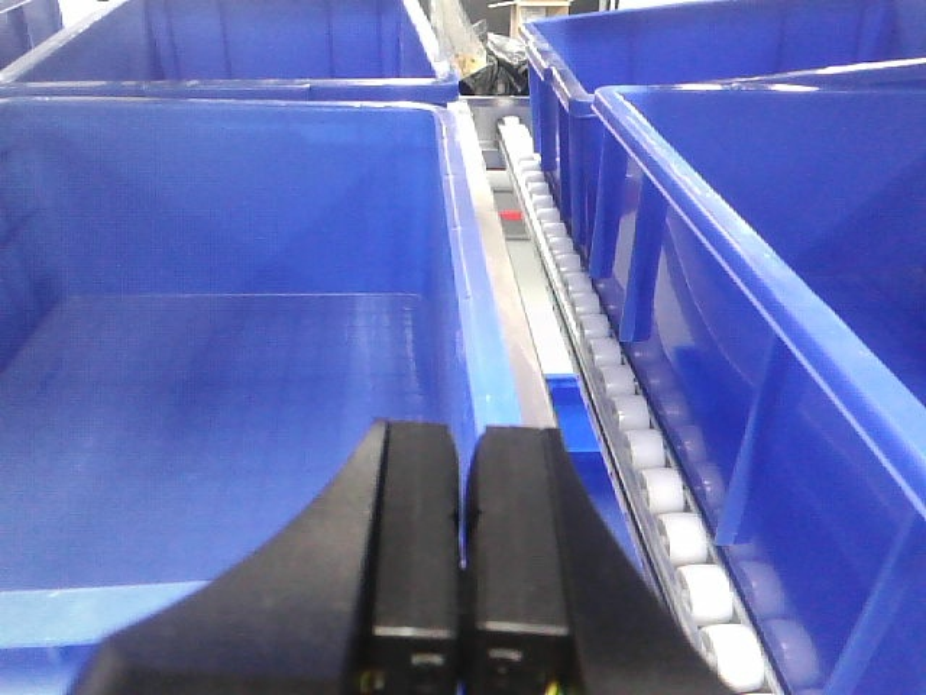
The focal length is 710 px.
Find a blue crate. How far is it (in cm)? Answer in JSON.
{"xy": [249, 49], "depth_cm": 94.5}
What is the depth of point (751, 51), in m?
0.904
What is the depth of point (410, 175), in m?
0.546
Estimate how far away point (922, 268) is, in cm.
63.9
